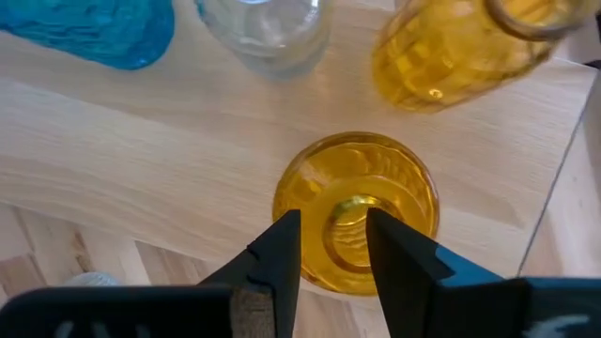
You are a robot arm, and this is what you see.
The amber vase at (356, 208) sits 0.01 m from the gripper's fingertips.
